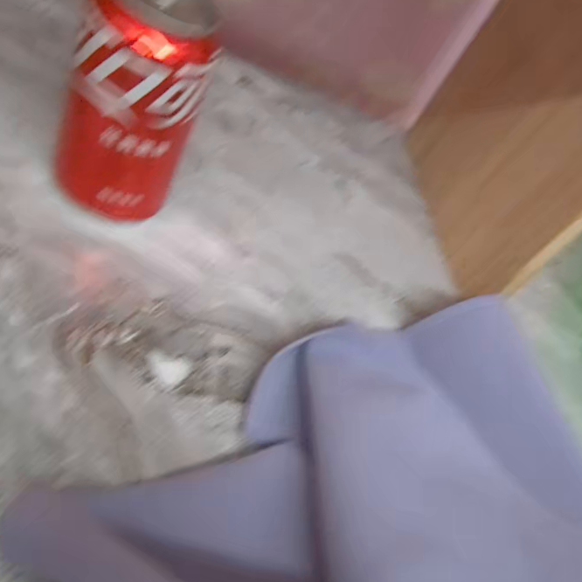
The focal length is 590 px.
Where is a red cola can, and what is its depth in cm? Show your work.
Location: (147, 50)
Endpoints: (73, 66), (199, 108)
Size in the image = √((199 - 73)² + (108 - 66)²) = 133 px
Actual size ≈ 6.0 cm
Distance from the camera = focal length × actual size / size in the image = 590 × 6.0 / 133 = 26.6 cm
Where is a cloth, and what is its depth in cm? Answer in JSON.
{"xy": [415, 512], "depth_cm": 27.6}
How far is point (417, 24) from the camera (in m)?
0.508
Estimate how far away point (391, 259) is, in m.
0.433
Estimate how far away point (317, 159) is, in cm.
46.5
